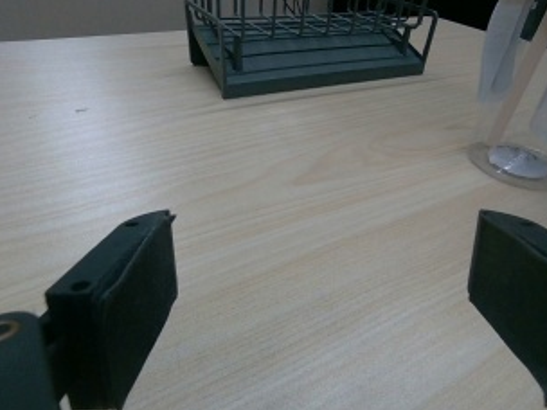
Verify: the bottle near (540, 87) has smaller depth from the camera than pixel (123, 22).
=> Yes
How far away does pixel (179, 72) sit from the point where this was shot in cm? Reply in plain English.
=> 37.4 cm from the camera.
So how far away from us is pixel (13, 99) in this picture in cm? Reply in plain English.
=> About 30.6 cm.
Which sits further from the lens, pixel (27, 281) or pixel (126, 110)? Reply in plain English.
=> Pixel (126, 110), I'd say.
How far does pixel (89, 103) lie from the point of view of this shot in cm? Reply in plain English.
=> It's roughly 30.9 cm from the lens.
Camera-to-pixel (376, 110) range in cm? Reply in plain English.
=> Close to 33.3 cm.
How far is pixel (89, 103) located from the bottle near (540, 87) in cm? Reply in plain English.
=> Around 31.6 cm, point to point.
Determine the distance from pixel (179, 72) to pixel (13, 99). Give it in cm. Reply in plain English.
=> That's roughly 13.6 cm.
